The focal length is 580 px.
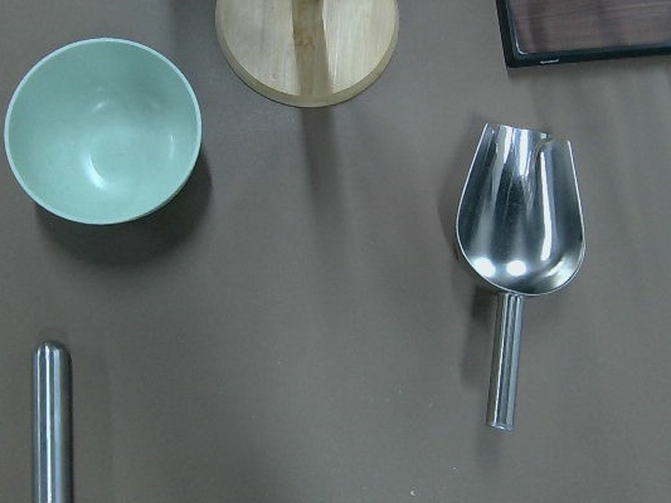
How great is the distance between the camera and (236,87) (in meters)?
0.47

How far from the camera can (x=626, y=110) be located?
0.49 m

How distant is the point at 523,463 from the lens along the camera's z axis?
450 mm

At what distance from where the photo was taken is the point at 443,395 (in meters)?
0.45

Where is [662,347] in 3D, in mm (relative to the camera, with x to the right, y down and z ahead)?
(262, 77, 468)

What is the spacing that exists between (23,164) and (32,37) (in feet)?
0.43

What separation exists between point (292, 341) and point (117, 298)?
13.8 centimetres

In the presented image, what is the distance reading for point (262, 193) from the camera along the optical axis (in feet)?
1.51

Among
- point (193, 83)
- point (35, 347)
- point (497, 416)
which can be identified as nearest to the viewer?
point (497, 416)

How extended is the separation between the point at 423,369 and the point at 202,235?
0.661 feet

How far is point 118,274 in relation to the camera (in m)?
0.45

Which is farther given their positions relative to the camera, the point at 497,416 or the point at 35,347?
the point at 35,347

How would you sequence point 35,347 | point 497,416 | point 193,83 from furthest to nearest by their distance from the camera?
point 193,83 > point 35,347 > point 497,416

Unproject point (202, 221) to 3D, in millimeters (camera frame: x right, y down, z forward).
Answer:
(-105, -23, 456)

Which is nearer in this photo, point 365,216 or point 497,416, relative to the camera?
point 497,416

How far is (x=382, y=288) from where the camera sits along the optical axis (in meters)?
0.46

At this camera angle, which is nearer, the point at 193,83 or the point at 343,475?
the point at 343,475

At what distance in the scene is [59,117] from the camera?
431 millimetres

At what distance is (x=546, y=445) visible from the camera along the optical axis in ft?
1.49

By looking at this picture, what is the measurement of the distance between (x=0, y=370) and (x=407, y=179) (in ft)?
1.13

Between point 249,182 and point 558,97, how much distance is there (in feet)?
0.88

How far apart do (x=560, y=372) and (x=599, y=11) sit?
30.6 cm

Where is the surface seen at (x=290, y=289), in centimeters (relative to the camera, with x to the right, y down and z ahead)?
(-3.5, 3.0, 45.4)
